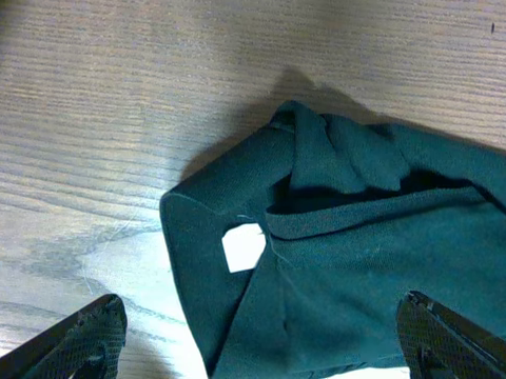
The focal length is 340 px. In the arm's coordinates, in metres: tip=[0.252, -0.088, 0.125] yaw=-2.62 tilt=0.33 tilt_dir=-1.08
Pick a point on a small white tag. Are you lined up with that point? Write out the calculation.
Small white tag: at (242, 247)
Spot straight below the gripper: (259, 217)
Offset right in the picture ≈ -0.012 m
Offset up in the picture ≈ -0.022 m
Picture right, in the arm's axes = (cos(yaw), sin(yaw)) = (cos(-2.62), sin(-2.62)) = (-0.867, -0.498)
Picture up, in the arm's axes = (-sin(yaw), cos(yaw)) = (0.498, -0.867)
Move = offset right · picture right + offset up · picture up = -0.012 · (-0.867, -0.498) + (-0.022) · (0.498, -0.867) = (-0.001, 0.025) m
New position = tip + move = (0.252, -0.088) + (-0.001, 0.025) = (0.251, -0.063) m
Length of the move = √((-0.001)² + 0.025²) = 0.025 m
Lined up (within 0.02 m)? 0.025 ≥ 0.02, so no
